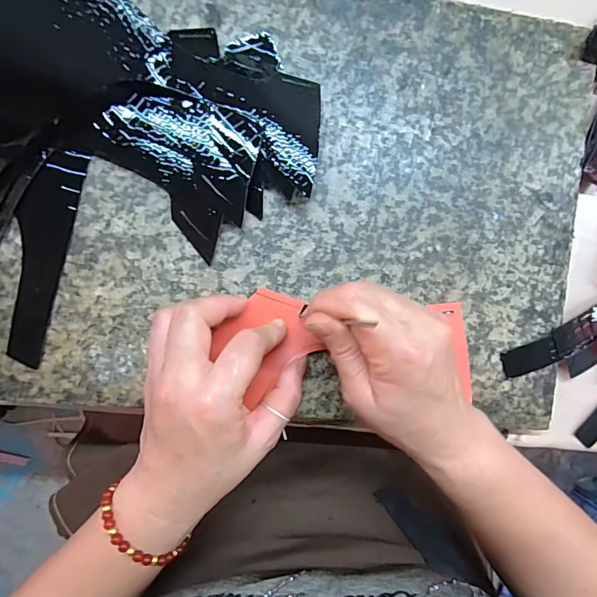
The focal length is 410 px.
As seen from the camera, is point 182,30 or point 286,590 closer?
point 286,590

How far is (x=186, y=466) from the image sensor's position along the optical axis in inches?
9.05

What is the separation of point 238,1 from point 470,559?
44.1 cm

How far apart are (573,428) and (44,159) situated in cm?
43.4

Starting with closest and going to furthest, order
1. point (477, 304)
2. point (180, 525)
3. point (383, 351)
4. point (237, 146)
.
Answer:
point (383, 351) < point (180, 525) < point (237, 146) < point (477, 304)

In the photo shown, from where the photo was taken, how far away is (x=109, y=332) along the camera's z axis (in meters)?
0.280

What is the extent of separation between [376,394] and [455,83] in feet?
0.745

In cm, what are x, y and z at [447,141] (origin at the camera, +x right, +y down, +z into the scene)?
(10.6, -11.1, 29.5)

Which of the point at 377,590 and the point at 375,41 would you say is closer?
the point at 377,590

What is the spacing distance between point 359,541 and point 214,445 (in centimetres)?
15.4

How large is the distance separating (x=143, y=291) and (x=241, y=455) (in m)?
0.125

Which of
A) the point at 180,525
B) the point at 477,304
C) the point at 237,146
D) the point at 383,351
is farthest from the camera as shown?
the point at 477,304

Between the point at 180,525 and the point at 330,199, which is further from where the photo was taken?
the point at 330,199

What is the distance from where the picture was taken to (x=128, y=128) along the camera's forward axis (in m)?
0.270

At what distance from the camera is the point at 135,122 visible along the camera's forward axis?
27.0 cm

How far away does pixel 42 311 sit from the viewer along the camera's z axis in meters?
0.277

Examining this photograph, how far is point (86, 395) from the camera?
0.279m

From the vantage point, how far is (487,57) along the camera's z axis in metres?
0.296

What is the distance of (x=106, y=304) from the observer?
279mm

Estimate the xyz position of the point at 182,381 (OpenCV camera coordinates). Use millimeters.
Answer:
(-63, 46, 228)

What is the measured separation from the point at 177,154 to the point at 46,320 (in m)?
0.136

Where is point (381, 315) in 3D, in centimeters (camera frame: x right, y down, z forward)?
(4.2, 0.9, 20.6)

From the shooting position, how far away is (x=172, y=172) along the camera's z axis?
0.275 m
